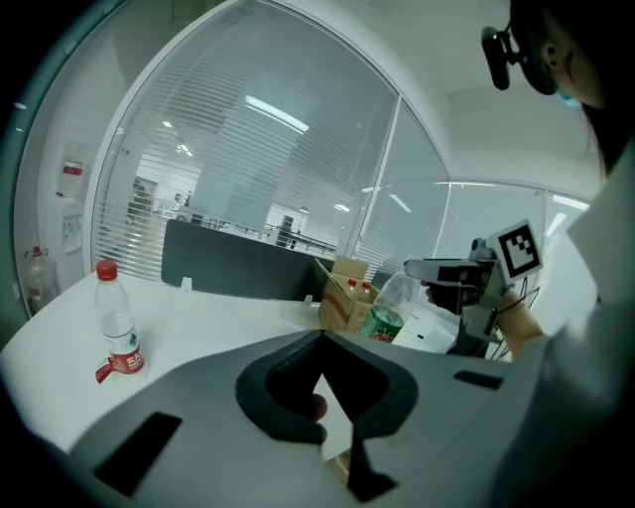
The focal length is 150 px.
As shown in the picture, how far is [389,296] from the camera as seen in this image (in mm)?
208

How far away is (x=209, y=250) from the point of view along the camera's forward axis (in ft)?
1.546

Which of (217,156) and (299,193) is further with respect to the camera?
(299,193)

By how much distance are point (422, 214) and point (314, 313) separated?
1269 millimetres

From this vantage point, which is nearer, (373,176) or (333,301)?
(333,301)

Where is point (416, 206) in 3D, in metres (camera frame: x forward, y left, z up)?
(1.114, -0.820, 0.408)

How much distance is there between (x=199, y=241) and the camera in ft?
1.462

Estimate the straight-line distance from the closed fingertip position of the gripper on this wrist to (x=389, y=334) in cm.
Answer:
15.6

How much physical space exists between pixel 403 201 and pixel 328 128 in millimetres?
740

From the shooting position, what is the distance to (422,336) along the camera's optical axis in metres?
0.712

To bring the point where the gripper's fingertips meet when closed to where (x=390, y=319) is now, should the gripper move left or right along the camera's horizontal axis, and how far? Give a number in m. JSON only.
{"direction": "right", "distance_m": 0.098}

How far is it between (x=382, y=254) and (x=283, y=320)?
2.605 ft

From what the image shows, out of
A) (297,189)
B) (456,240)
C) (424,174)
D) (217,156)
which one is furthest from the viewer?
(456,240)

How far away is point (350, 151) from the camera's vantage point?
709 millimetres

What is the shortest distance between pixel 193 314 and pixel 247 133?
0.691 m

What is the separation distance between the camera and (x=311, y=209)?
70.3cm

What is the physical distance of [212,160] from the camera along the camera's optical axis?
0.443 m

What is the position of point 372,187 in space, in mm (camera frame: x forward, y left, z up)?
(836, -320, 412)

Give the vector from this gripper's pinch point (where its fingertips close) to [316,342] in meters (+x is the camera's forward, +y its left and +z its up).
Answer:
(-0.016, 0.011, -0.007)

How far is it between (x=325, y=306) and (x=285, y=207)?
461mm

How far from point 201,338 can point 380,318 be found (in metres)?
0.431

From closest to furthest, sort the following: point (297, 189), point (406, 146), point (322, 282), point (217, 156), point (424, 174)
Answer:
point (217, 156) < point (297, 189) < point (322, 282) < point (406, 146) < point (424, 174)

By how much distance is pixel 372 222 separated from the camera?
0.888 meters

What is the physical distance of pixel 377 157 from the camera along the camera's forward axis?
0.804 m

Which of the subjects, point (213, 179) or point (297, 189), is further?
point (297, 189)

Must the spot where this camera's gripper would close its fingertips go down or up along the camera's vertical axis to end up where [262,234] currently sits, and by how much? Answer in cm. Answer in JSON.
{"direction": "up", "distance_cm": 14.1}

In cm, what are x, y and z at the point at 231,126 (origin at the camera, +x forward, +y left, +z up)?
(43.0, 34.8, 50.7)
